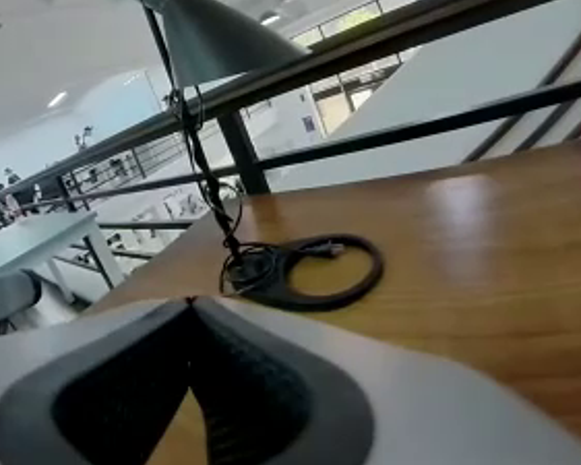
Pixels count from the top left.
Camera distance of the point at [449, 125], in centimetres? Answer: approx. 63.1 cm
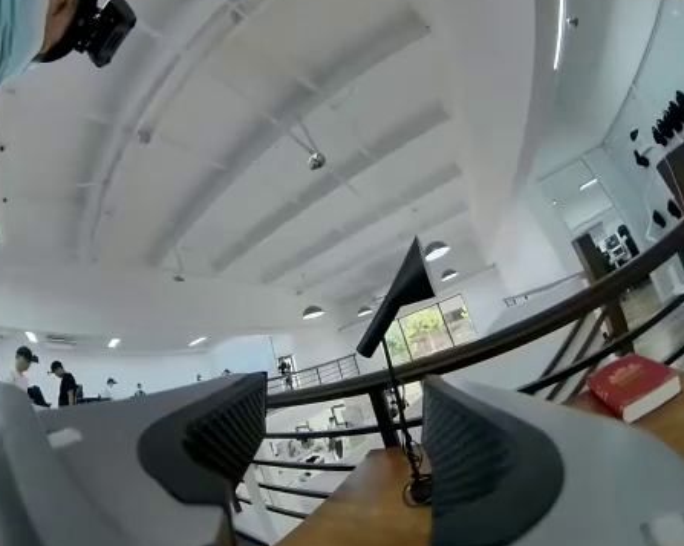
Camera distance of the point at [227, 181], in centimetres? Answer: approx. 297.7 cm
